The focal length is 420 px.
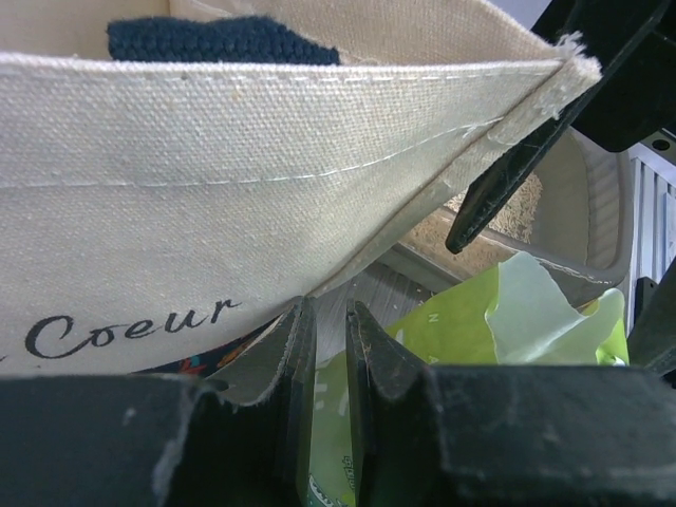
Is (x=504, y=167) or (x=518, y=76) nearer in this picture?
(x=518, y=76)

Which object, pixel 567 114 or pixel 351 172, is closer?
pixel 351 172

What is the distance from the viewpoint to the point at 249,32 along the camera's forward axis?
0.222 ft

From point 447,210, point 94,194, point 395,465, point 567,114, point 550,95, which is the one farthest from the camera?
point 447,210

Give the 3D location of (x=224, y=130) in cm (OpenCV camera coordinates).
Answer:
(-2.0, -2.2, 7.1)

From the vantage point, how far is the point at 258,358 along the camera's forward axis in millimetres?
88

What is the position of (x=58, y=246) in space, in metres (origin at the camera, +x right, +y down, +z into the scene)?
(-0.056, -0.002, 0.082)

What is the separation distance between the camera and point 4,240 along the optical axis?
0.248ft

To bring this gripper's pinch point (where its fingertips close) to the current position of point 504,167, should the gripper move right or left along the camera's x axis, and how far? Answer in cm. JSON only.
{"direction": "right", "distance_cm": 5.7}

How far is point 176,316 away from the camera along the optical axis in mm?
116

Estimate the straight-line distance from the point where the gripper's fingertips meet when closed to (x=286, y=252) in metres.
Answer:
0.045

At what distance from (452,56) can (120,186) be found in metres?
0.082

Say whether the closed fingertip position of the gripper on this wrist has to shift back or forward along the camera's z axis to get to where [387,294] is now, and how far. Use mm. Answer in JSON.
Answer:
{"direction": "forward", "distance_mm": 214}

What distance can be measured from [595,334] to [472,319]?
0.039 meters

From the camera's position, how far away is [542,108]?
0.347ft

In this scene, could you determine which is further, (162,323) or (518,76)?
(162,323)

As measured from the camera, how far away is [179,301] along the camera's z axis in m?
0.111

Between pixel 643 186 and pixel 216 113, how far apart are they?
2.367 ft

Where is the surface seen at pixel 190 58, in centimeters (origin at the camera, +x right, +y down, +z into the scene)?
(-2.3, -3.0, 6.3)

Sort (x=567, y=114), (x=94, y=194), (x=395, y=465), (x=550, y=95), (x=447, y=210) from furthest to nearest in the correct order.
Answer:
(x=447, y=210), (x=567, y=114), (x=550, y=95), (x=94, y=194), (x=395, y=465)

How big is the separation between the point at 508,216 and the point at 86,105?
0.454 meters

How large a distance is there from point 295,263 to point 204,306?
1.13 inches

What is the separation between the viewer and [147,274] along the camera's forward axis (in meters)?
0.098

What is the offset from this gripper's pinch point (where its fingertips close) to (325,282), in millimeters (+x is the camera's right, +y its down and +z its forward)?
(-1, -9, 1)

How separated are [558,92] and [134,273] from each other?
0.110 metres

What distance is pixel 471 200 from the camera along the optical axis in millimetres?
145

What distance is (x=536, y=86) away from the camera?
10.1 centimetres
